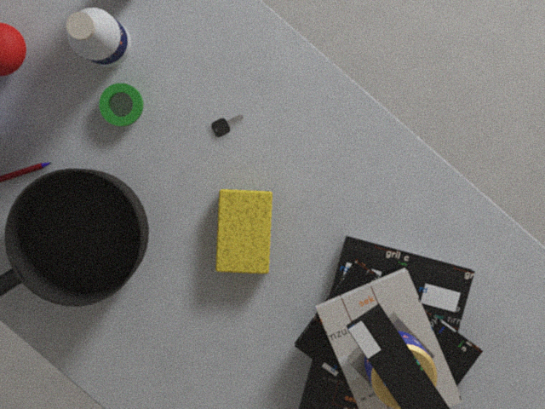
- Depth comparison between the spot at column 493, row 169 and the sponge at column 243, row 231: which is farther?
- the spot at column 493, row 169
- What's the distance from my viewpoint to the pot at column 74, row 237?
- about 1.57m
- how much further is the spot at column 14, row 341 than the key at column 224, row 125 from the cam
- about 0.90m
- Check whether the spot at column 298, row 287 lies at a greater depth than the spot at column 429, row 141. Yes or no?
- no
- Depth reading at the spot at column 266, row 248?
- about 1.55m
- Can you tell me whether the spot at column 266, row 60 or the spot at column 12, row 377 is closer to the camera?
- the spot at column 266, row 60
